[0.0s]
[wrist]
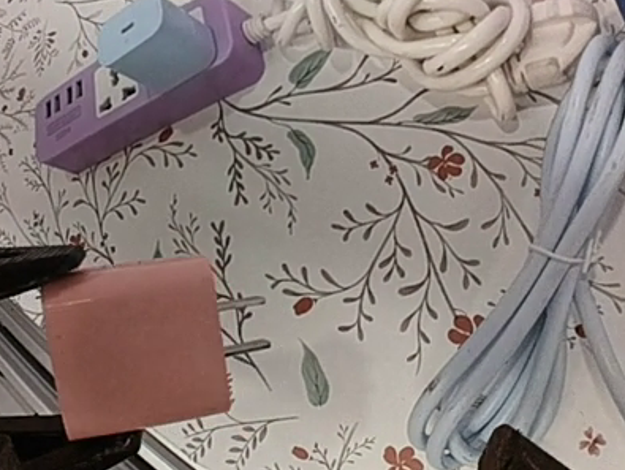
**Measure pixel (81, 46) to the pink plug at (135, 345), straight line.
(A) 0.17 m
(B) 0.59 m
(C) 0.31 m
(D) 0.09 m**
C

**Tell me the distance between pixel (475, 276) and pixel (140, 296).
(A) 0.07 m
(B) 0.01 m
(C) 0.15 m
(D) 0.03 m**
C

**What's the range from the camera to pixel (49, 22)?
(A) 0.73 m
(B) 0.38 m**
B

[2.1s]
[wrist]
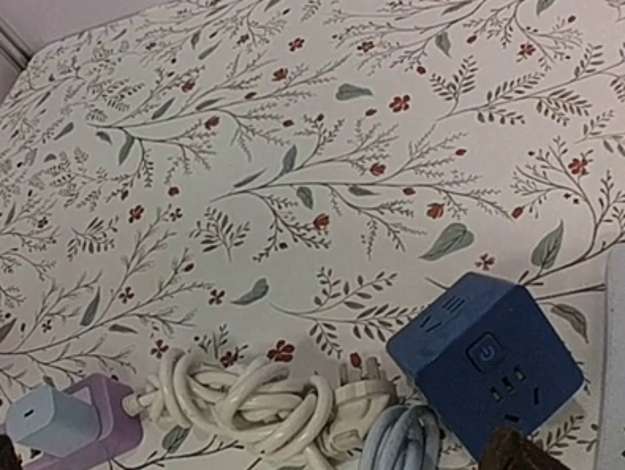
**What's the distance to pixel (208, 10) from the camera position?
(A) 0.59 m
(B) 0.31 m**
A

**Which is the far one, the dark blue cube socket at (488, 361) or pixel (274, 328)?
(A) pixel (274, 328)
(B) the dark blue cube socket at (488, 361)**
A

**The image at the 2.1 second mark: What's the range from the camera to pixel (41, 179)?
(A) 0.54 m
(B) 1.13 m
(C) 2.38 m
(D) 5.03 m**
A

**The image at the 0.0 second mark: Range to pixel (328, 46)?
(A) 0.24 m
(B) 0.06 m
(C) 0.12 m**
A

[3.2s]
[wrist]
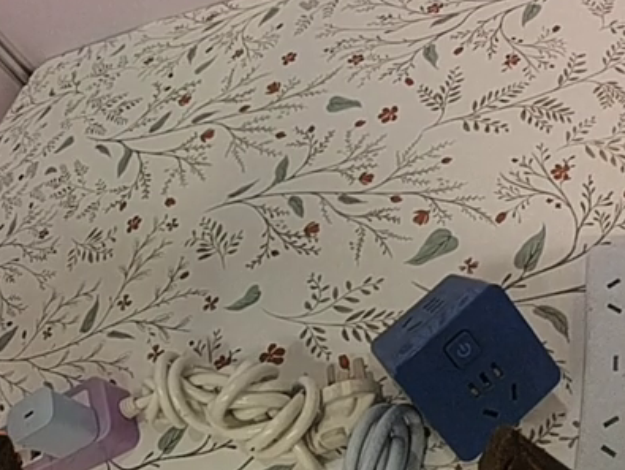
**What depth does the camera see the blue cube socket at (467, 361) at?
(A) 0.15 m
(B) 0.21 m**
B

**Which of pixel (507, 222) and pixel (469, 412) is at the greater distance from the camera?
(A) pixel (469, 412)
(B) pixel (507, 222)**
B

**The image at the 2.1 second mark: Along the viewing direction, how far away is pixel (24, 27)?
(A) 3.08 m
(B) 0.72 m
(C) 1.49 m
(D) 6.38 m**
B

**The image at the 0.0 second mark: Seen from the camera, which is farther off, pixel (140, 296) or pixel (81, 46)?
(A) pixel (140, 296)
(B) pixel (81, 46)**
B

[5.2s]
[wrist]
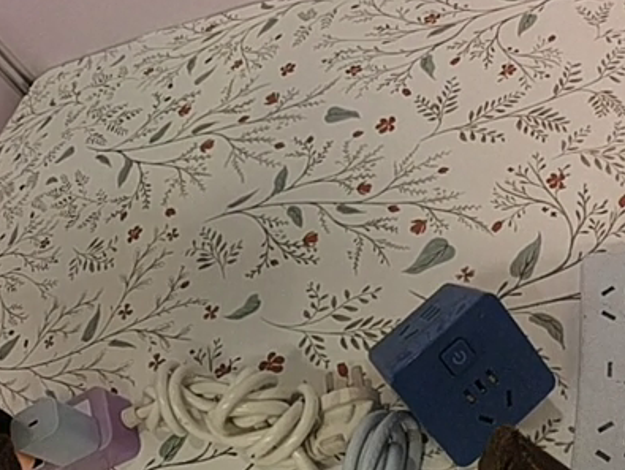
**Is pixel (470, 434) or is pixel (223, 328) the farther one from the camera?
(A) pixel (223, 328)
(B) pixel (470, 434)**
A

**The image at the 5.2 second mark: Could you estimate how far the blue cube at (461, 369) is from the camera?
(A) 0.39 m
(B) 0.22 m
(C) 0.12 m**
B

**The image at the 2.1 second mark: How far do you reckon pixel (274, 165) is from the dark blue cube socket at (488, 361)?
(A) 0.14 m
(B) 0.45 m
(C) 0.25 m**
C

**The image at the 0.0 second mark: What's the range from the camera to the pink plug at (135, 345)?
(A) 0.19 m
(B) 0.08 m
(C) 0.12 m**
C

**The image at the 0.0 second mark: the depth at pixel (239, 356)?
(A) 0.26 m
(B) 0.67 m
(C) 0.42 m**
A

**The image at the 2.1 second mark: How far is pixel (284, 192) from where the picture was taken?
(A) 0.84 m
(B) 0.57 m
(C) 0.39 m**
C

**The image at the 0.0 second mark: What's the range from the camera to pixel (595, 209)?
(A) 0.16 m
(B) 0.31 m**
A

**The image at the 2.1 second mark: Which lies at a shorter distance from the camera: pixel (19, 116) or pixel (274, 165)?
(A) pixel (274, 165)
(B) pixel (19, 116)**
A

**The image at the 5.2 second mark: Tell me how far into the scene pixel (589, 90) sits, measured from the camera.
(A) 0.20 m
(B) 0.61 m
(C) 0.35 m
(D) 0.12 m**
C

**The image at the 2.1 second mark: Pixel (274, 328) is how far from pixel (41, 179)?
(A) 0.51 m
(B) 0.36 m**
B

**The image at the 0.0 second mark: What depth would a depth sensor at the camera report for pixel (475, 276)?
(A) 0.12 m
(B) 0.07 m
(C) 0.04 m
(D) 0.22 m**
D

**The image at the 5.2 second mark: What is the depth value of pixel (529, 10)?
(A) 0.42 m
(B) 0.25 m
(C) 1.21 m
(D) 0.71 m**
A

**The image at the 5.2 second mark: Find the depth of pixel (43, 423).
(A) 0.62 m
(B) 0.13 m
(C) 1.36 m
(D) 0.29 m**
D

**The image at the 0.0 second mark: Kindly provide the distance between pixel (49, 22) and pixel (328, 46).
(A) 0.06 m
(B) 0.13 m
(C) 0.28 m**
C

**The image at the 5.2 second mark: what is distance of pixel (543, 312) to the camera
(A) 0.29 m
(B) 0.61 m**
A

